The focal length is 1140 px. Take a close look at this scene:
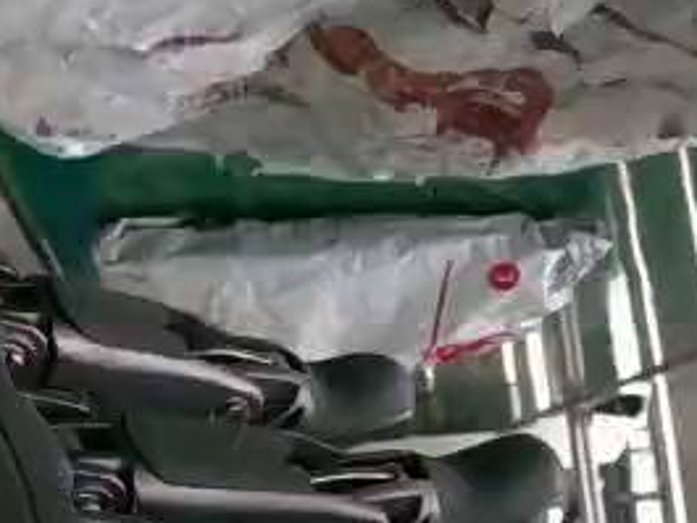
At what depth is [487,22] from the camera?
174 mm

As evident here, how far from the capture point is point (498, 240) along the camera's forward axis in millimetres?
353

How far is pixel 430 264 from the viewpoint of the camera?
0.352 metres

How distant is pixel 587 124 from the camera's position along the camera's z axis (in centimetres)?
19.5

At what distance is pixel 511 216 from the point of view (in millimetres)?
356

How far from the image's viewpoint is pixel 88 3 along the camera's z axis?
0.160 m

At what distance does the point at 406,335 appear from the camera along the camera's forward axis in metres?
0.369

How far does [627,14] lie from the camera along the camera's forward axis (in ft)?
0.574

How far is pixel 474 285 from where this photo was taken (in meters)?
0.360
